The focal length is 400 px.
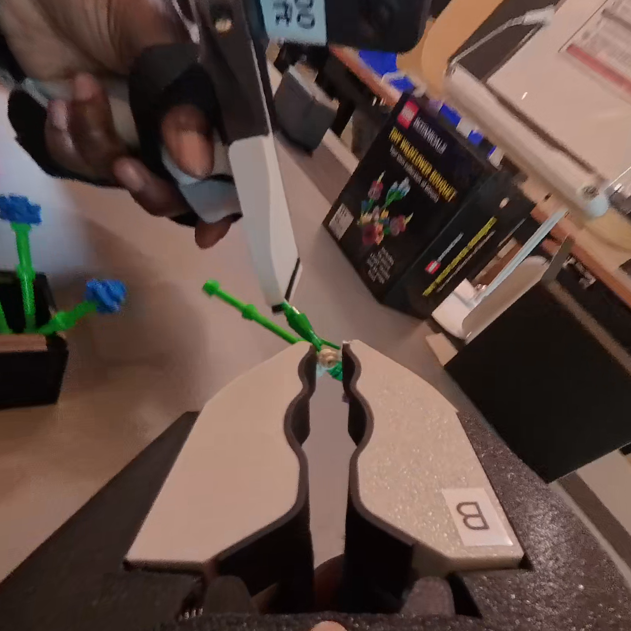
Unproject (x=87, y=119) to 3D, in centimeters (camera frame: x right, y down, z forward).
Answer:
(-8.9, -7.4, 17.7)

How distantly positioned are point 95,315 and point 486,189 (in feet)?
0.857

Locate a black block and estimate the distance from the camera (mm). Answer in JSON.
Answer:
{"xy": [554, 391], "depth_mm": 271}

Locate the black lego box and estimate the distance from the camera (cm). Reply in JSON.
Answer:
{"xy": [405, 205], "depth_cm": 33.9}

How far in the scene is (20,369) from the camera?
5.10 inches

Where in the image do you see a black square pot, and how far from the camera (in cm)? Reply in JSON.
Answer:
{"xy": [14, 371], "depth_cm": 12.8}

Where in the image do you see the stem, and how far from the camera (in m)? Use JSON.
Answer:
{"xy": [250, 310], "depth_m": 0.151}

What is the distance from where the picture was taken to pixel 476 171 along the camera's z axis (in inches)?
11.62

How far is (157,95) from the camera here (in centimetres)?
14.9

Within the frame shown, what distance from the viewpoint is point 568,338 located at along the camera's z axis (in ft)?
0.867

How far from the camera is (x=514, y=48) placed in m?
0.405

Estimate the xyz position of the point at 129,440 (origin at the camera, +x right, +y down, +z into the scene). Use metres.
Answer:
(-0.071, 0.050, 0.152)

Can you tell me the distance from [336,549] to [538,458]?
20.0 cm

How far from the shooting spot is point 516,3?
0.415 meters

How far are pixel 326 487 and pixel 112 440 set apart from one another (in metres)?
0.095

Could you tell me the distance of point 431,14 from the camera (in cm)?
185.4

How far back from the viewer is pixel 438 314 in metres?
0.403

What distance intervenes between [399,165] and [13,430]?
12.40 inches

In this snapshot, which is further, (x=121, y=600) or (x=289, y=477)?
(x=289, y=477)
